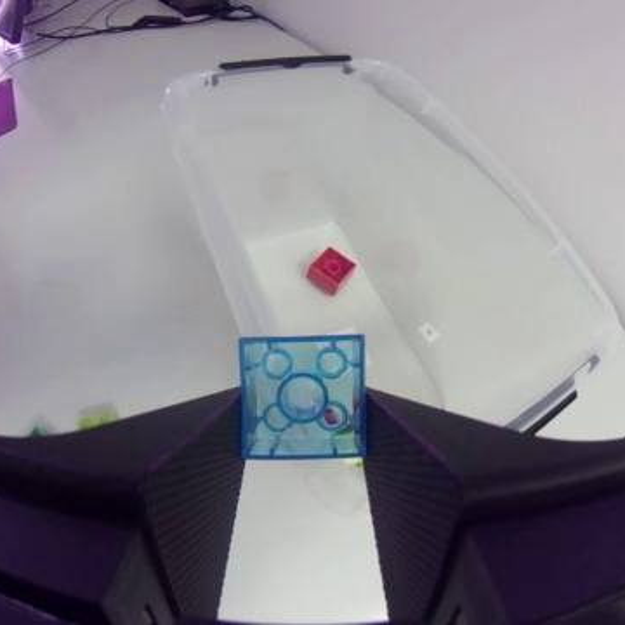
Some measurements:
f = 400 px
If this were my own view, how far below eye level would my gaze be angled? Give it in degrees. 59°
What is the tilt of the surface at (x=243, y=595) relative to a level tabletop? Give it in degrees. 0°
